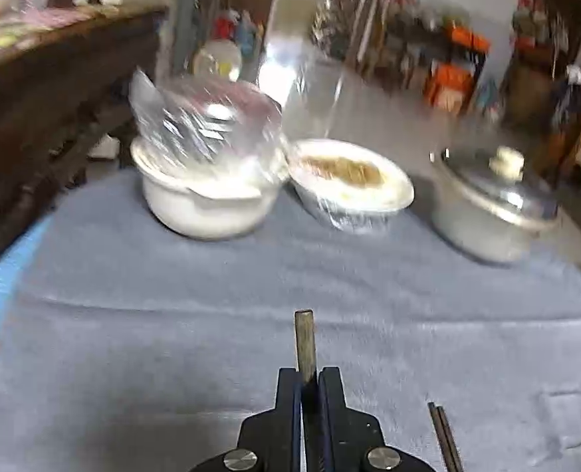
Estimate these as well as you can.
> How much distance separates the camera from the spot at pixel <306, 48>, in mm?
The camera is 4457 millimeters from the spot at pixel <306, 48>.
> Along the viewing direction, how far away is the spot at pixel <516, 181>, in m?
Looks like 0.506 meters.
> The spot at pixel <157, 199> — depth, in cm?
The depth is 43.4 centimeters.
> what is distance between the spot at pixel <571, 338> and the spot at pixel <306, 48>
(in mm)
Roughly 4659 millimeters in a straight line.
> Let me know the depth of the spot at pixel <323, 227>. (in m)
Somewhere near 0.517 meters.
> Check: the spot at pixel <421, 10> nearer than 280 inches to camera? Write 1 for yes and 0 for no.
1
